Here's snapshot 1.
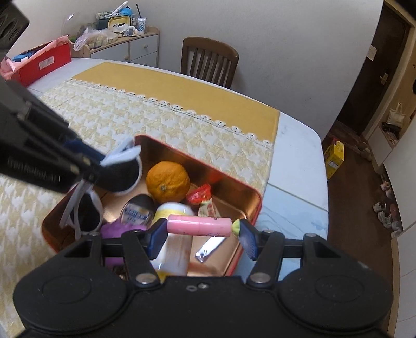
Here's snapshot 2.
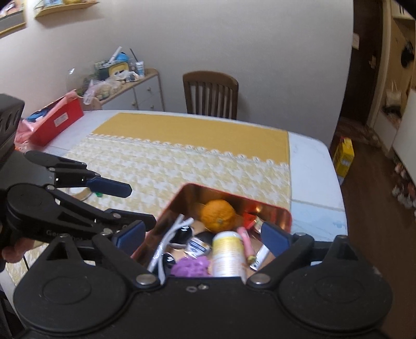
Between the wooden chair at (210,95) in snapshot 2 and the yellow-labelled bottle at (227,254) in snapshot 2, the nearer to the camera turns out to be the yellow-labelled bottle.
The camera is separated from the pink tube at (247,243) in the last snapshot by 271 mm.
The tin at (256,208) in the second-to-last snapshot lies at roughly 208 mm from the camera.
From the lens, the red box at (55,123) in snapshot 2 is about 665 mm away.
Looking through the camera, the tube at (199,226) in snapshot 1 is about 141 mm away.
